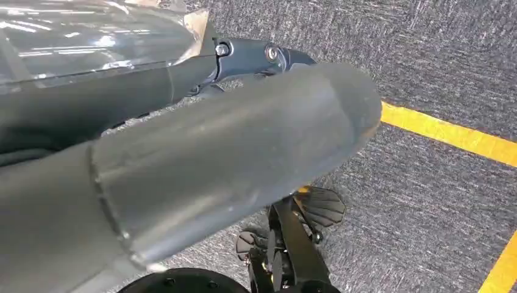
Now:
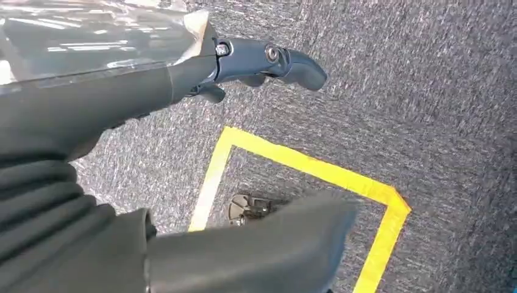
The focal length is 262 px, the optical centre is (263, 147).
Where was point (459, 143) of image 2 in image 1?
hidden
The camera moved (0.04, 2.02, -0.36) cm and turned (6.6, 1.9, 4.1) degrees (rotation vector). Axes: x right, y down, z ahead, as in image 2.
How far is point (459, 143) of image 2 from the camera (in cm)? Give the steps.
In image 1: hidden, so can't triangulate
Depth: about 23.4 cm
